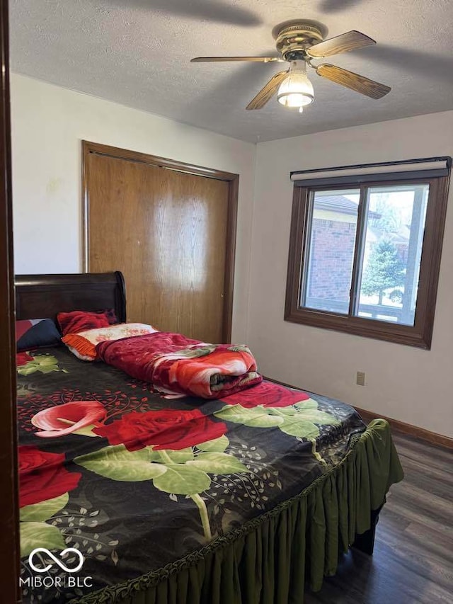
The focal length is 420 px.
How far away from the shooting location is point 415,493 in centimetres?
251

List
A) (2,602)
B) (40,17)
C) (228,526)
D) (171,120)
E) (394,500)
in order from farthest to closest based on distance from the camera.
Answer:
(171,120)
(394,500)
(40,17)
(228,526)
(2,602)

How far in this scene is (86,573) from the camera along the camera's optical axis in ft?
3.20

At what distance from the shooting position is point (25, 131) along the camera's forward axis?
9.23 ft

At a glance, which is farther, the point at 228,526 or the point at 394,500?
the point at 394,500

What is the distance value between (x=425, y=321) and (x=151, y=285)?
2253mm

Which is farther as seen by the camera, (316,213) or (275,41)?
(316,213)

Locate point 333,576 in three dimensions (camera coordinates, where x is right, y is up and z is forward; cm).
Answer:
(47, -121, 186)

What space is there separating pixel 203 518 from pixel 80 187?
8.59 ft

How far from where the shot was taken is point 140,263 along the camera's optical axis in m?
3.58

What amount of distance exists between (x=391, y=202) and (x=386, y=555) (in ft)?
8.33

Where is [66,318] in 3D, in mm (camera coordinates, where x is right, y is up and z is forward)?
(-1127, -119, 2969)

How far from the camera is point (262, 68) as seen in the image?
242 centimetres

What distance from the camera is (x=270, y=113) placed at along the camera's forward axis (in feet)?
10.7

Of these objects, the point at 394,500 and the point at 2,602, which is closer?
the point at 2,602

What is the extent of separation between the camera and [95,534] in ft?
3.49

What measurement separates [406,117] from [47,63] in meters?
2.54

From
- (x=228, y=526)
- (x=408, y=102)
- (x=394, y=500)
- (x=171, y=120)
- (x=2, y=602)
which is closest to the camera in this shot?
(x=2, y=602)

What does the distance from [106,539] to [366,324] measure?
297 centimetres

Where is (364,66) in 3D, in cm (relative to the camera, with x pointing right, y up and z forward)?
(78, 133, 239)

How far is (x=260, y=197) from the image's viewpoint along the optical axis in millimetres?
4309

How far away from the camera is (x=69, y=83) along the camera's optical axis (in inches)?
113

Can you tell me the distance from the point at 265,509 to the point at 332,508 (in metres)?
0.42
